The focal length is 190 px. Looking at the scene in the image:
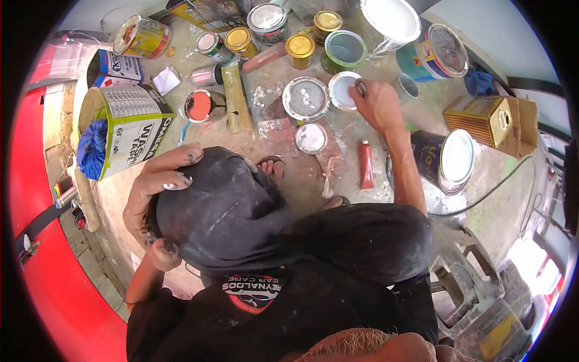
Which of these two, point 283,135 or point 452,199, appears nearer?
point 283,135

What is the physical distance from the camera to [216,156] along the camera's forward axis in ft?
0.596

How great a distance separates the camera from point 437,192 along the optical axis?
618mm

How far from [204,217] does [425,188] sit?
77.0 centimetres

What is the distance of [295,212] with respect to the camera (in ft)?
2.258

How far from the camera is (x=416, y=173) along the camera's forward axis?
304 millimetres

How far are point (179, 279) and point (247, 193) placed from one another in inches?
44.19

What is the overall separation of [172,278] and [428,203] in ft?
4.774

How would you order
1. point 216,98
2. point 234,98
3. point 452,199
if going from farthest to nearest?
point 452,199 → point 234,98 → point 216,98

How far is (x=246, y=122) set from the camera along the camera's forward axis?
550mm

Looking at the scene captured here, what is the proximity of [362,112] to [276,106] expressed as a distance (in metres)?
0.289

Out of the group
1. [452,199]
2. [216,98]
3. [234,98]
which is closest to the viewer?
[216,98]

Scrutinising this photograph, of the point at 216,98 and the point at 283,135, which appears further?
the point at 283,135

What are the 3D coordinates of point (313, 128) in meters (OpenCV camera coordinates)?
(0.059, -0.181, 0.540)

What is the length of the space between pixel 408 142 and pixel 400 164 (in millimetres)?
45

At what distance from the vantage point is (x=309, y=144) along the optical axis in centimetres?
55.9

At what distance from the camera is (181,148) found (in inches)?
6.22

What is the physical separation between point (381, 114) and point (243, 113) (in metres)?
0.417

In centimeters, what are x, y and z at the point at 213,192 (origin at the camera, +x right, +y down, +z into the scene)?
(-7.0, 0.3, 15.0)

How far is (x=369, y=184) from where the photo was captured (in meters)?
0.602

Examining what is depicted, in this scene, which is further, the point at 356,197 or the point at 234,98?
the point at 356,197

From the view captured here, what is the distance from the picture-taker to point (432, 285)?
2.077ft

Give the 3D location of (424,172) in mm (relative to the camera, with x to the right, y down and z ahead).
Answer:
(404, -47, 470)
